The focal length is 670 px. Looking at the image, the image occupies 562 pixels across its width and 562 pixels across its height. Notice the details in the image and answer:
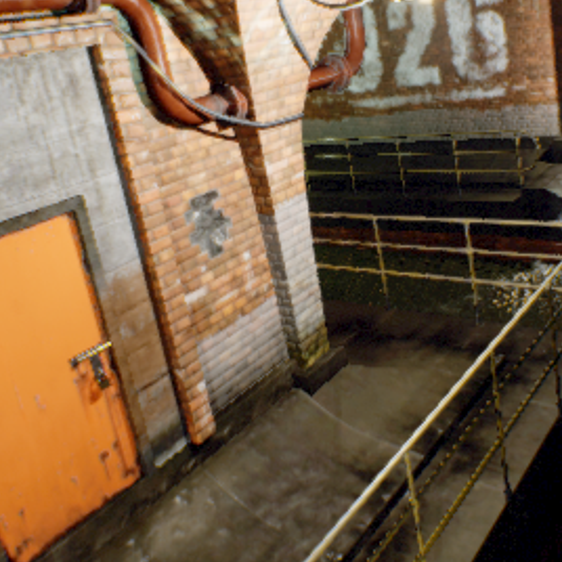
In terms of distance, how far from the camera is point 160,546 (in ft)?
16.9

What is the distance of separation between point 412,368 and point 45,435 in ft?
12.3

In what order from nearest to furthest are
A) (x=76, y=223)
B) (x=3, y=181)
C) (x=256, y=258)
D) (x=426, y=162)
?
(x=3, y=181)
(x=76, y=223)
(x=256, y=258)
(x=426, y=162)

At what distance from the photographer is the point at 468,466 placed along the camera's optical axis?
227 inches

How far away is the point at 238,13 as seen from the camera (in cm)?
472

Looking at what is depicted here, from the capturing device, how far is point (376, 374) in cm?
690

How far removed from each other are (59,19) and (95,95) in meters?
0.56

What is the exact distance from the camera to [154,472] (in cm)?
540

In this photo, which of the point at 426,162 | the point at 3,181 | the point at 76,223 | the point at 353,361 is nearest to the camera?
the point at 3,181

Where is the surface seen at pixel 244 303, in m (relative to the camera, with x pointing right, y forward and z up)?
(-0.32, 6.12, -0.16)

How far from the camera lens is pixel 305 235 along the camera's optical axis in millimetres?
6360

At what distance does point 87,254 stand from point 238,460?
222cm

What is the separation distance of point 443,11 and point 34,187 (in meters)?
11.9

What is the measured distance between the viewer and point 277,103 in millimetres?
5698

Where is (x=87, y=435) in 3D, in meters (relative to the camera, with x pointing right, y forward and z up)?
(-1.34, 4.97, -1.04)

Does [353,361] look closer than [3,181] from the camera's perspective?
No

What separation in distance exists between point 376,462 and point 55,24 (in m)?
4.22

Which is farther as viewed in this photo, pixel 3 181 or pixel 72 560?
pixel 72 560

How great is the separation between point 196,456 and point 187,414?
389 millimetres

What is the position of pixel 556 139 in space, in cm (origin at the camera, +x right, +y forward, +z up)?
(556, 1295, 289)

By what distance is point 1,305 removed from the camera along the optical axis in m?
4.37

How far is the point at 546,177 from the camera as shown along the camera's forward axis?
40.0ft

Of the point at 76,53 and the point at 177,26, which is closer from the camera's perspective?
the point at 76,53
